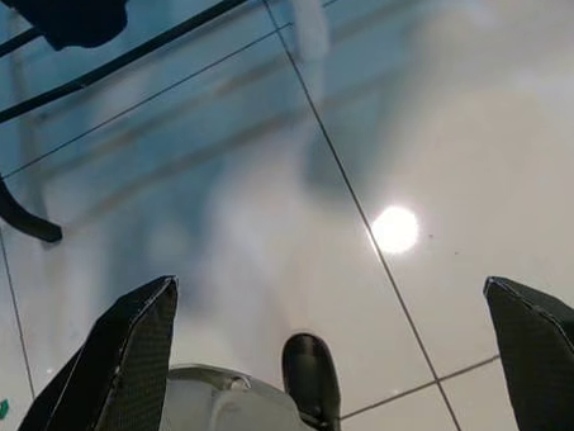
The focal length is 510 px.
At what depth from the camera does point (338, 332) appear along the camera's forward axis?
0.667 m

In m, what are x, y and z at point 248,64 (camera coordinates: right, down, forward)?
(-0.061, -0.243, 0.826)

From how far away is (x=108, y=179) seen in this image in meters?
0.849

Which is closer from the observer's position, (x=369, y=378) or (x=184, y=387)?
(x=184, y=387)

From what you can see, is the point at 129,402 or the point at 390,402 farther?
the point at 390,402

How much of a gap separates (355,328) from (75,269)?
46.0 cm

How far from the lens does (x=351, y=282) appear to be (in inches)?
26.88

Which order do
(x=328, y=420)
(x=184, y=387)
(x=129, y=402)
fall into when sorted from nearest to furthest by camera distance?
(x=129, y=402) → (x=184, y=387) → (x=328, y=420)

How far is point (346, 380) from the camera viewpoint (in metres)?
0.646

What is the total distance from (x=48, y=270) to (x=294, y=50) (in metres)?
0.532

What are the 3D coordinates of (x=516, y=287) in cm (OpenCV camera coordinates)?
(4.8, 1.5, 10.6)

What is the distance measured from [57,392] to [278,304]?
63.5 centimetres

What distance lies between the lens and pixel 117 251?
80.8 cm

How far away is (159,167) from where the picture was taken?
32.66 inches

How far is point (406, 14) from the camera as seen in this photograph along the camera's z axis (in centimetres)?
78.2

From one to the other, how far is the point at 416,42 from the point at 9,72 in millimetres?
744

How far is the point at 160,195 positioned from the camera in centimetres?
81.6

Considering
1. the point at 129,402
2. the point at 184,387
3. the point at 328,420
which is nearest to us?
the point at 129,402

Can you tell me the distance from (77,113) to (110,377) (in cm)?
91.5

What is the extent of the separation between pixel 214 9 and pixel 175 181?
0.270 metres

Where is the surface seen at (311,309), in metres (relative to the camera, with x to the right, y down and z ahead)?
(0.033, 0.127, 0.687)

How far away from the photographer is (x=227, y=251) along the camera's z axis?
0.751 metres
